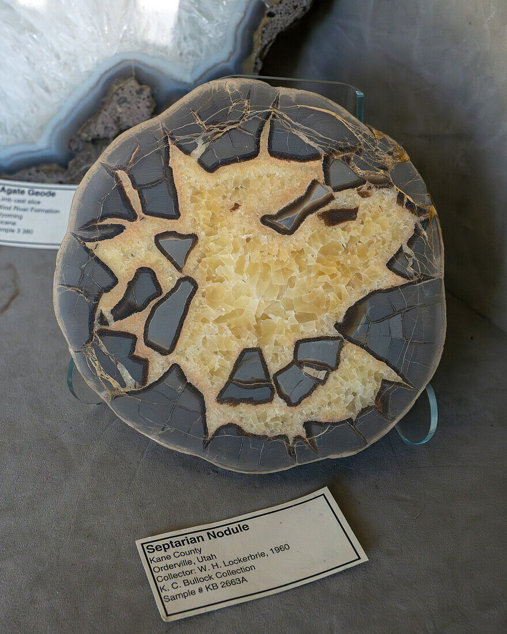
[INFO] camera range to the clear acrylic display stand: 37 cm
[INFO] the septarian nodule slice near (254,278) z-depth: 33 cm
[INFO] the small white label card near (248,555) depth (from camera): 32 cm
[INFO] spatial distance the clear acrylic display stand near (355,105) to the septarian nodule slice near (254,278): 11 cm
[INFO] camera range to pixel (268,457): 34 cm
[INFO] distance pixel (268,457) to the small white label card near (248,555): 4 cm
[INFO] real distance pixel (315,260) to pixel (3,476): 17 cm
